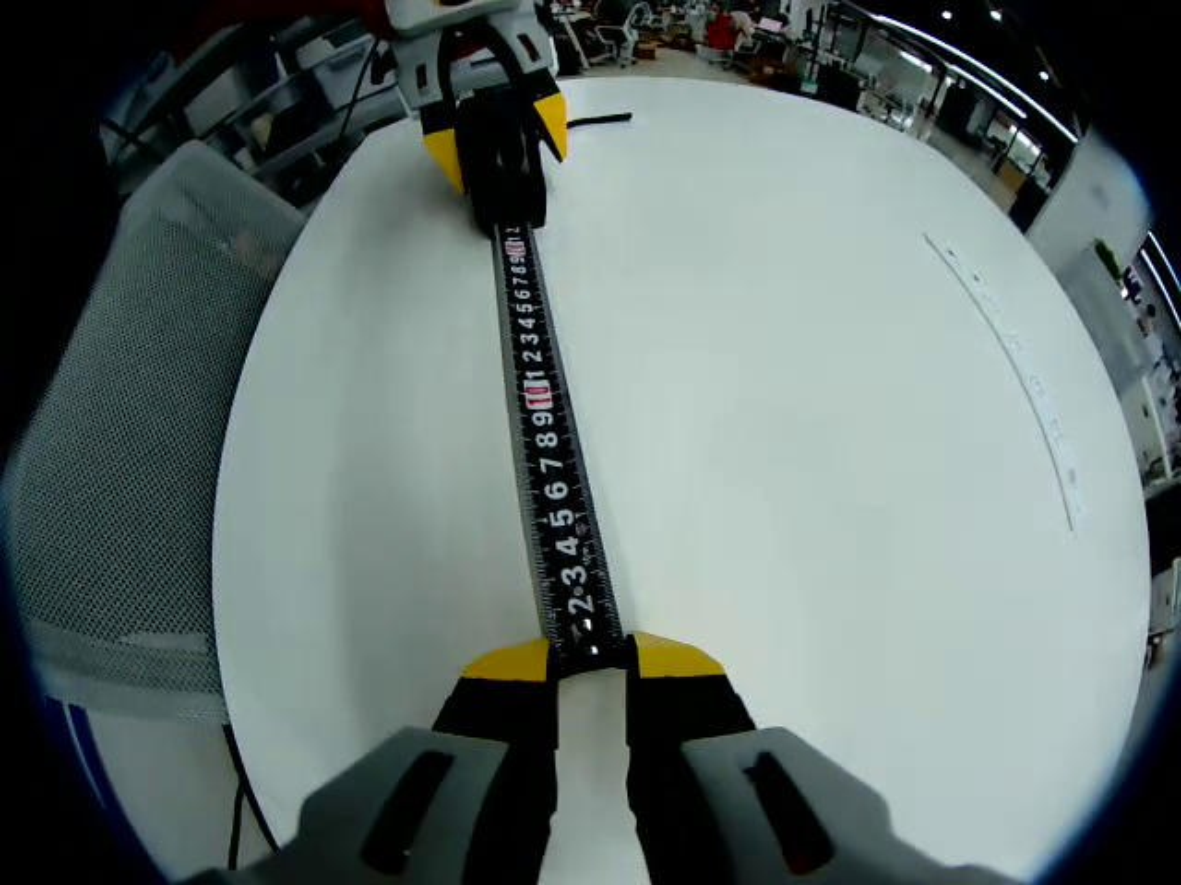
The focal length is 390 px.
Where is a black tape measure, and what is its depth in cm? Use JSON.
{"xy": [572, 581], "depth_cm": 12.1}
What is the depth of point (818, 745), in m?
0.10
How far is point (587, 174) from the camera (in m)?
0.23
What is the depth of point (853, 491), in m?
0.14
